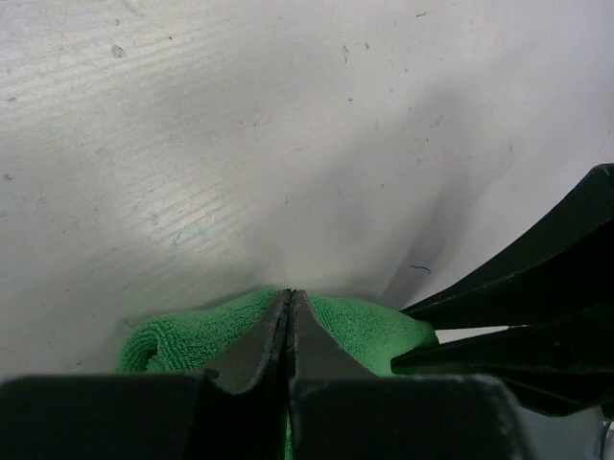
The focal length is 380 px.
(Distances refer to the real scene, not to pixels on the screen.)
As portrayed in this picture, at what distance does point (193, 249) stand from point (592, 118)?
18.06 inches

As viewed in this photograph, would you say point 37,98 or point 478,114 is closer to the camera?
point 37,98

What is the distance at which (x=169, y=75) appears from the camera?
12.3 cm

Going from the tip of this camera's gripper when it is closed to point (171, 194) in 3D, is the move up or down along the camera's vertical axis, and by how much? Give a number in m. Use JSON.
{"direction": "up", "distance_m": 0.038}

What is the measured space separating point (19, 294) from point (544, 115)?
0.377 meters

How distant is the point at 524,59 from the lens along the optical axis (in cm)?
28.1

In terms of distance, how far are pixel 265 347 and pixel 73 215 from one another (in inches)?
2.86

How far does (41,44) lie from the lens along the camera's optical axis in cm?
10.1

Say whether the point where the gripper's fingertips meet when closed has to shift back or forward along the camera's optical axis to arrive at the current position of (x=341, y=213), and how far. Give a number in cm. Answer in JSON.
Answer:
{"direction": "forward", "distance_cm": 3.5}

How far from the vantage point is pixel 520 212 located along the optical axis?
320mm

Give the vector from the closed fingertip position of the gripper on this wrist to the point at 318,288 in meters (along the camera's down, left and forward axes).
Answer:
(0.003, -0.010, 0.033)

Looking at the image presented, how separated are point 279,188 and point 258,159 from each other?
0.016 metres

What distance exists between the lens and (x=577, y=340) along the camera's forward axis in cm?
12.8

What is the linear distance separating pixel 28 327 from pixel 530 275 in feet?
0.586

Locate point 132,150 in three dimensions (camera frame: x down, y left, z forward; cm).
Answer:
(-2.6, 5.8, 11.9)

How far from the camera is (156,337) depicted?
0.383ft

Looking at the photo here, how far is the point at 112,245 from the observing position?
4.72 inches

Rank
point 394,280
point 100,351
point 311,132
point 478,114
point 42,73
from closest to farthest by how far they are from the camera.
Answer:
point 42,73, point 100,351, point 311,132, point 394,280, point 478,114

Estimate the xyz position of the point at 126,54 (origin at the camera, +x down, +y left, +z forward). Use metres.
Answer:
(-0.055, 0.058, 0.114)

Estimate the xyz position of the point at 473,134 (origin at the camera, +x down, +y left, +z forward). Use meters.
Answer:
(-0.067, -0.108, 0.251)

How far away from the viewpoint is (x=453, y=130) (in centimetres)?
23.4

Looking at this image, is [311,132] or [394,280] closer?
[311,132]

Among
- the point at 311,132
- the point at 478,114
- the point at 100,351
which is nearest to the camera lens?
the point at 100,351

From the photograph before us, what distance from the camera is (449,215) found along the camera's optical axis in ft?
0.810

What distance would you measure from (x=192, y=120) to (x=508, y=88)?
0.244m

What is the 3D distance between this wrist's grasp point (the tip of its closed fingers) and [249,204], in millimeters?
40

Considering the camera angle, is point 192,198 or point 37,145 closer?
point 37,145
